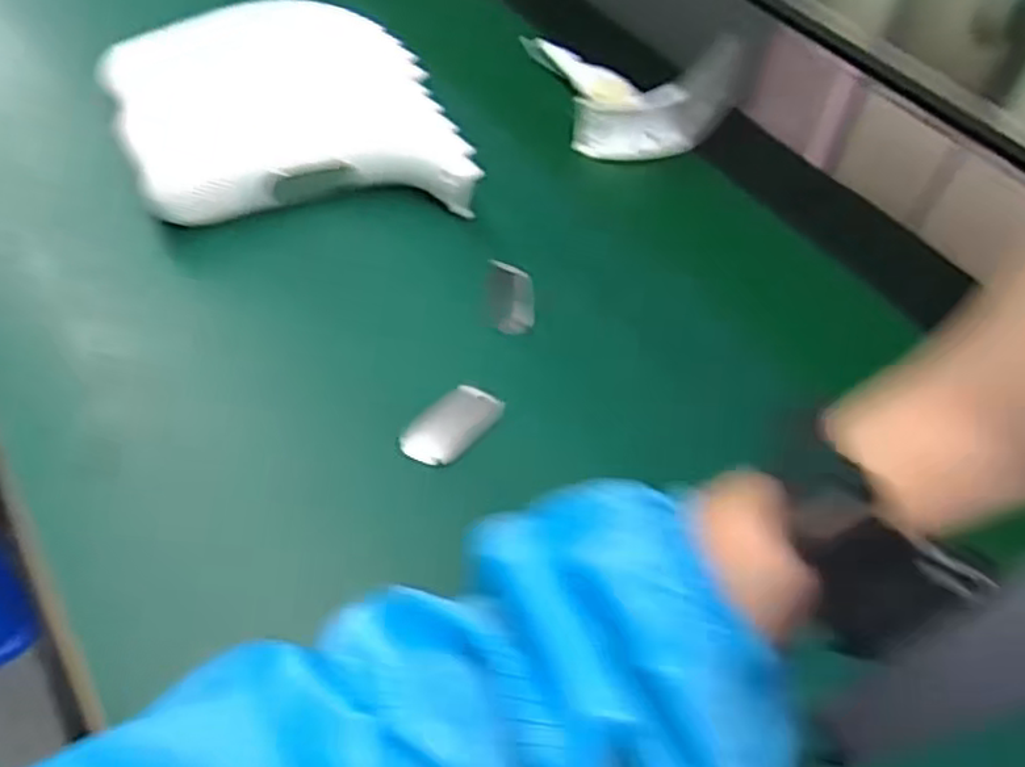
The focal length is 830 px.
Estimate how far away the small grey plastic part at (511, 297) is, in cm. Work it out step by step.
Edge pixels: (507, 263), (509, 335)
Real span ≈ 4.5 cm
Apparent span = √((509 − 507)² + (335 − 263)²) = 72 px
Depth = focal length × real span / apparent span = 830 × 4.5 / 72 = 51.9 cm
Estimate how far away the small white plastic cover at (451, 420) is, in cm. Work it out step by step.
Edge pixels: (413, 460), (486, 392)
Real span ≈ 5.4 cm
Apparent span = √((486 − 413)² + (460 − 392)²) = 100 px
Depth = focal length × real span / apparent span = 830 × 5.4 / 100 = 44.8 cm
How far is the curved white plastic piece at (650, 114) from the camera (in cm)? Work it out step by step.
Edge pixels: (524, 49), (744, 45)
Real span ≈ 18.0 cm
Apparent span = √((744 − 524)² + (49 − 45)²) = 220 px
Depth = focal length × real span / apparent span = 830 × 18.0 / 220 = 67.9 cm
